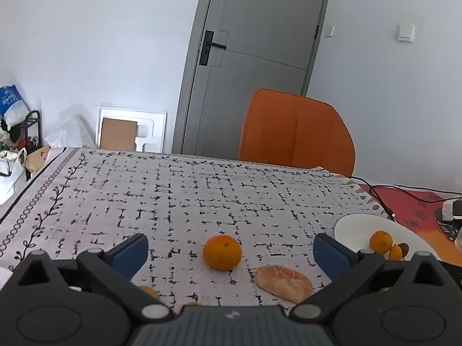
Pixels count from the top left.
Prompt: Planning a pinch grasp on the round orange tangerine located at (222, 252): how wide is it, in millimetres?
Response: About 44mm

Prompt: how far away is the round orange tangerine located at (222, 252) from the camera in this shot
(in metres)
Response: About 0.27m

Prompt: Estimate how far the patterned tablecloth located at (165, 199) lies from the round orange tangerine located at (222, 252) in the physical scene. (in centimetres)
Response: About 15cm

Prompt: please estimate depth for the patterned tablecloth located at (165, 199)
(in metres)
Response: About 0.38m

